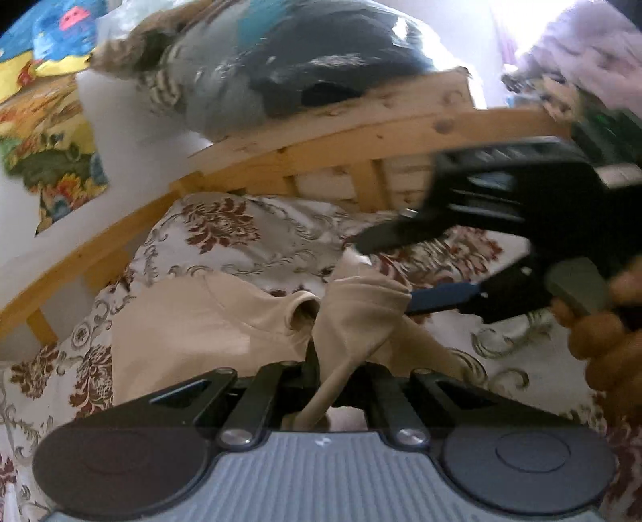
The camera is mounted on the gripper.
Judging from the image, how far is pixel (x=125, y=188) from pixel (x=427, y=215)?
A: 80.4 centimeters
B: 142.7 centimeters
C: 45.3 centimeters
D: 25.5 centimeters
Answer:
A
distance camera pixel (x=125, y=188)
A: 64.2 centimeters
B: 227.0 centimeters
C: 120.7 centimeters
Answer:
A
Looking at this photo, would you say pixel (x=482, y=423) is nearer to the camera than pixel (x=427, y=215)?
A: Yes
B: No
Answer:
A
